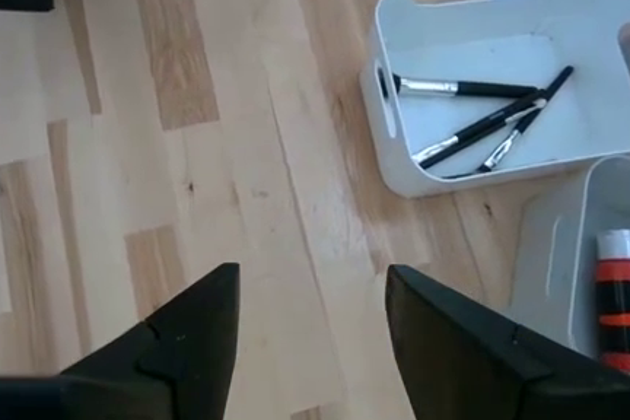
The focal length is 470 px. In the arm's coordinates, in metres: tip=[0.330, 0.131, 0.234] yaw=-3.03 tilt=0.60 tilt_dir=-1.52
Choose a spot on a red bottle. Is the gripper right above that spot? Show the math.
Red bottle: pixel (627, 324)
Where the gripper would land: (271, 308)
Gap right in the image ≈ 0.247 m
Gap up in the image ≈ -0.012 m
Image right, in the arm's axes = (cos(yaw), sin(yaw)) = (cos(-3.03), sin(-3.03)) = (-0.994, -0.111)
Image up, in the arm's axes = (-sin(yaw), cos(yaw)) = (0.111, -0.994)
Move = gap right × image right + gap up × image up = 0.247 × (-0.994, -0.111) + (-0.012) × (0.111, -0.994) = (-0.247, -0.015) m
Goal = tip + move = (0.330, 0.131) + (-0.247, -0.015) = (0.083, 0.116) m
Length of the move = √((-0.247)² + (-0.015)²) = 0.247 m
Lined up (within 0.02 m)? 0.247 ≥ 0.02, so no
